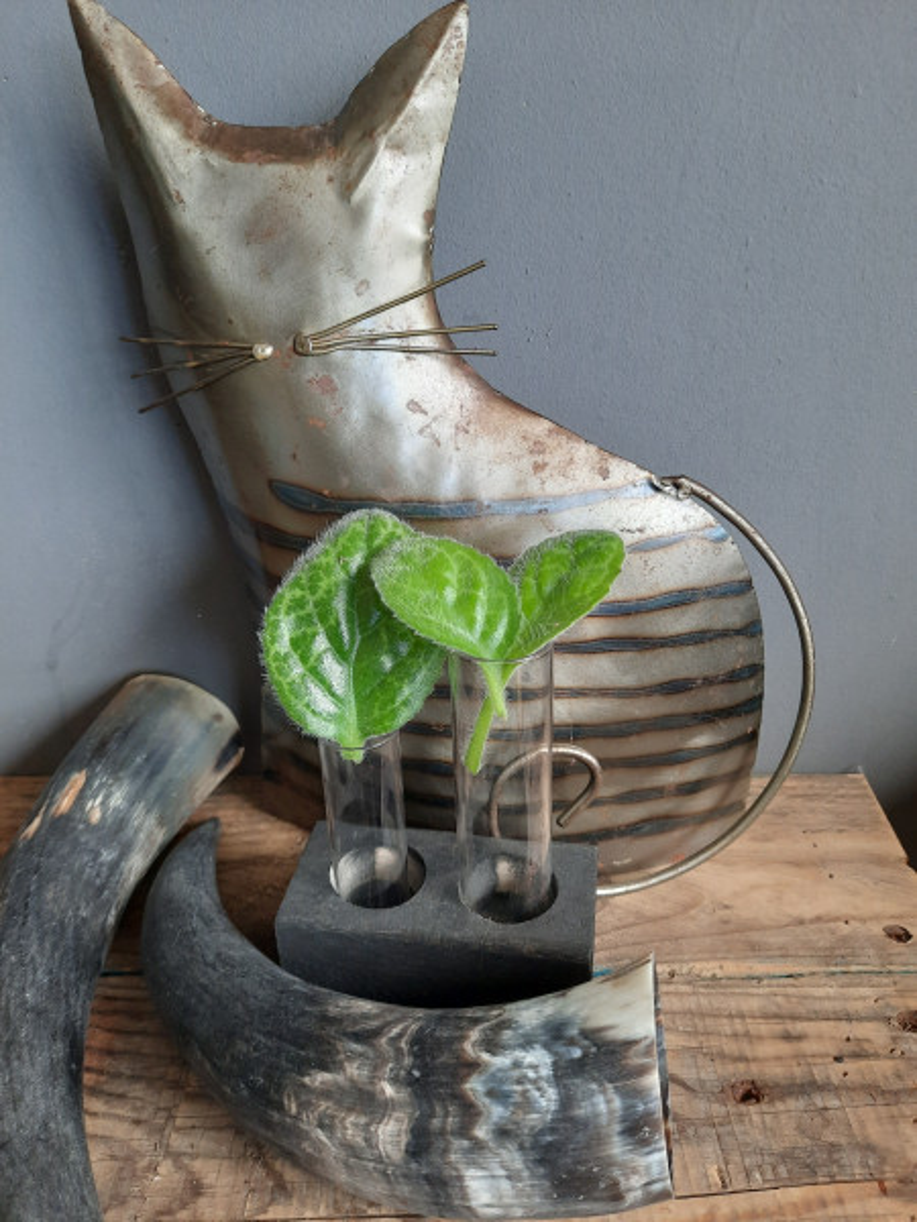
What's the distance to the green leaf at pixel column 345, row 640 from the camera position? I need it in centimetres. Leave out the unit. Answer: 37.6
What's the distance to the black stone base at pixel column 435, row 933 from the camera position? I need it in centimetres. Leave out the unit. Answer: 38.3
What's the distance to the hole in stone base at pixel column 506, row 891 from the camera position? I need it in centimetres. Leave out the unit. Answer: 39.6
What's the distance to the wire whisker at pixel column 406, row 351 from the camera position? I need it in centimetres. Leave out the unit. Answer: 40.0
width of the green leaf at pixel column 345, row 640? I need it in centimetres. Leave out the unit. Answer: 4.7
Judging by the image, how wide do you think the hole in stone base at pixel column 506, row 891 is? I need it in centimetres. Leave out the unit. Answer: 2.5
